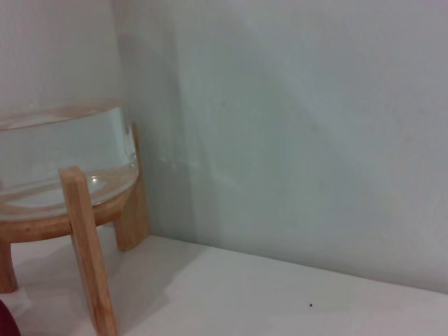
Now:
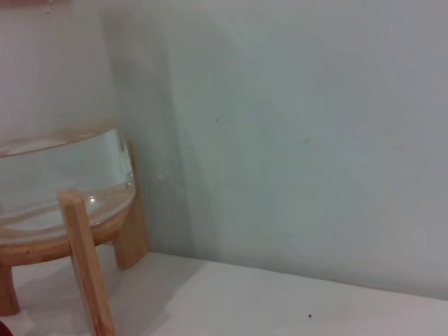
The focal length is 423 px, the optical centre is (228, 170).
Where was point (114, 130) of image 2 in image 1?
[119, 108]
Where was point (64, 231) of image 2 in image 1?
[65, 209]
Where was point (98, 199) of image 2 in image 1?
[100, 180]
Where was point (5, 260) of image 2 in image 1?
[4, 236]
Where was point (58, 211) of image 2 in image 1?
[60, 189]
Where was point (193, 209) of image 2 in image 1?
[196, 194]
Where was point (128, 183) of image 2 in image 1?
[131, 164]
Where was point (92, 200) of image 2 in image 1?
[94, 180]
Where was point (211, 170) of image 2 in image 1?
[216, 155]
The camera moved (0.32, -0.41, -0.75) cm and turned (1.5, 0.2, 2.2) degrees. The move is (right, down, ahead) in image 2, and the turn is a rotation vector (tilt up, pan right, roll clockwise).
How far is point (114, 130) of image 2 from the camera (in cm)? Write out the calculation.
Match in image 1: (119, 108)
Lens distortion: small
Without the rotation = (119, 108) rotated by (-1.5, -0.2, -2.2) degrees = (116, 123)
Shift in y = 123 - 130 = -7 px, too small to triangulate
Estimated depth ≈ 38.2 cm
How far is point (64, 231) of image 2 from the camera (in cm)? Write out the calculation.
Match in image 1: (65, 209)
Lens distortion: small
Without the rotation = (65, 209) rotated by (-1.5, -0.2, -2.2) degrees = (65, 227)
Shift in y = 227 - 231 = -4 px, too small to triangulate
Estimated depth ≈ 34.5 cm
